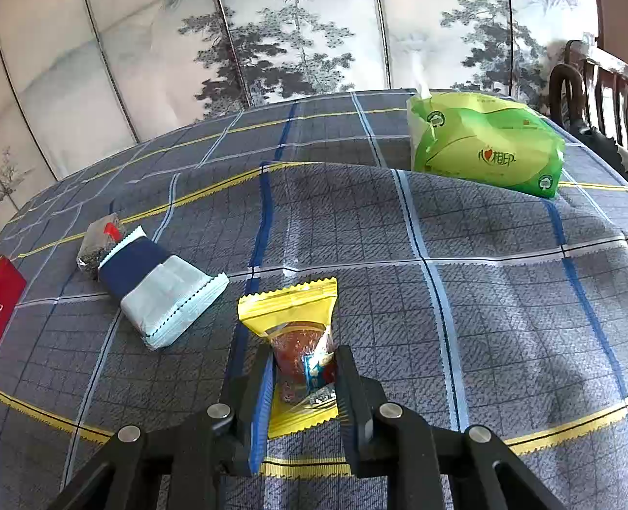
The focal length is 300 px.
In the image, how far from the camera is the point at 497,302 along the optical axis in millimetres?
139

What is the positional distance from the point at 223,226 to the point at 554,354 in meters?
0.242

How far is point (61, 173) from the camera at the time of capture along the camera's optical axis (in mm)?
982

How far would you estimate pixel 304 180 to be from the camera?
22.8 cm

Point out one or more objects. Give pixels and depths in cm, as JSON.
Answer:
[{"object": "small silvery packet", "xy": [94, 249], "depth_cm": 20.9}]

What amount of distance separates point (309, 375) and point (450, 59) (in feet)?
3.770

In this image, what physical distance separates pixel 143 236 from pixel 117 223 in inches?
1.98

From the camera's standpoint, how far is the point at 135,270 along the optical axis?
187mm

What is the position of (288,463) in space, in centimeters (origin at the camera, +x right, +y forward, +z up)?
(-1.0, 9.9, -8.3)

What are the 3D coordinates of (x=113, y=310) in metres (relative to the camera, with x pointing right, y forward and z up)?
(-0.150, 0.185, -0.039)

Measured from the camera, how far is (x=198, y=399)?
0.125 meters

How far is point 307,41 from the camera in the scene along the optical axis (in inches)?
31.10

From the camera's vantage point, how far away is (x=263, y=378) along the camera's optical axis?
88 mm

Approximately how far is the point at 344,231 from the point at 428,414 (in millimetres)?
129

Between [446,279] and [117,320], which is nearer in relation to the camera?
[446,279]

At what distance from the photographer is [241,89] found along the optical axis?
2.881ft

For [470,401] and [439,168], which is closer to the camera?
[470,401]

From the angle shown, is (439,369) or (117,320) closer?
(439,369)
